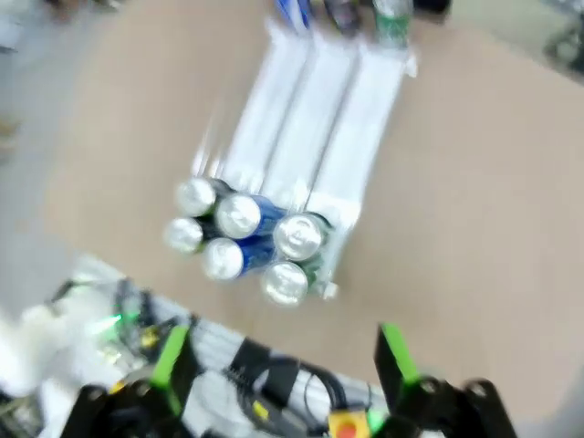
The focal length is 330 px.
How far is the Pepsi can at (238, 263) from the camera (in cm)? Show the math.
Physical size ≈ 3.9 cm
Edge pixels: (238, 242), (238, 276)
Size in the image = 276 - 242 = 34 px
Distance from the camera = focal length · physical size / size in the image = 330 · 3.9 / 34 = 37.9 cm
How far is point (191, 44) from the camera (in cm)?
54.7
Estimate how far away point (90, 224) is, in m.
0.604
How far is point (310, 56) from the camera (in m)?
0.482
